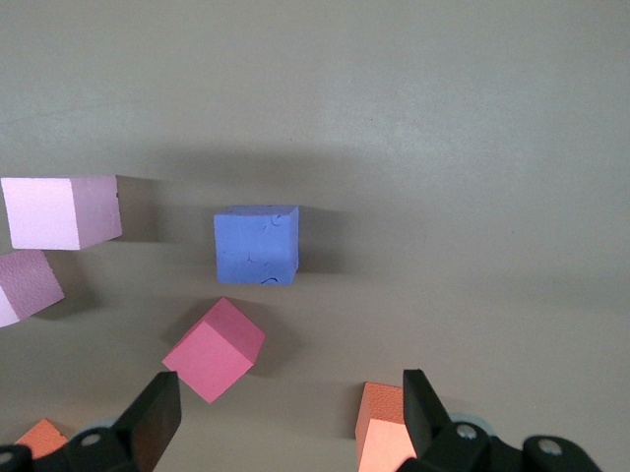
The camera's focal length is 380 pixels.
* **the pink block at (x=220, y=348) depth value:** 332 mm.
* **tool-frame planar TCP move to the purple-blue block at (x=257, y=236):** Left by 36 mm, up by 44 mm.
* **the purple block at (x=30, y=285) separation from fingertips:** 325 mm.
